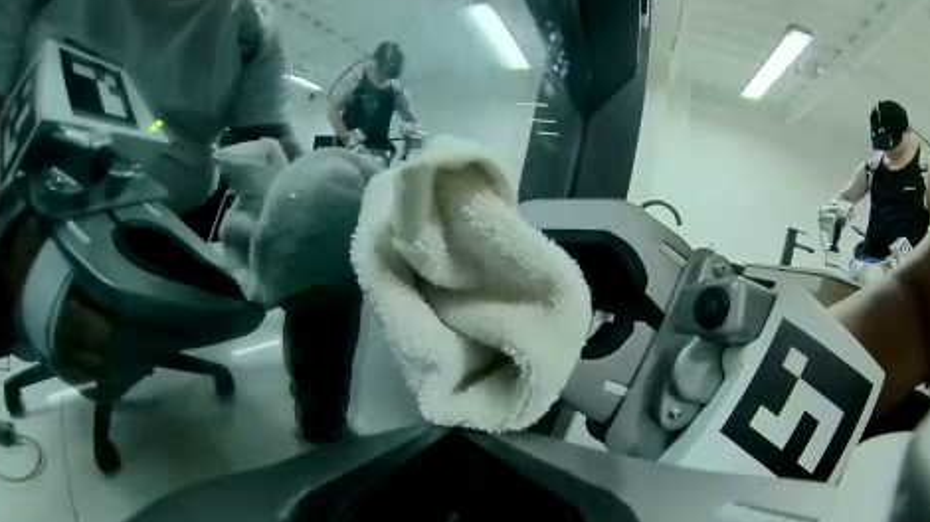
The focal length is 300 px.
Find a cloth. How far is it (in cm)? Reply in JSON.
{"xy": [495, 333], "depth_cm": 7.8}
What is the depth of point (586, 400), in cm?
11.6
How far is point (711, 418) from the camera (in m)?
0.083
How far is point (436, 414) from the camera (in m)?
0.095
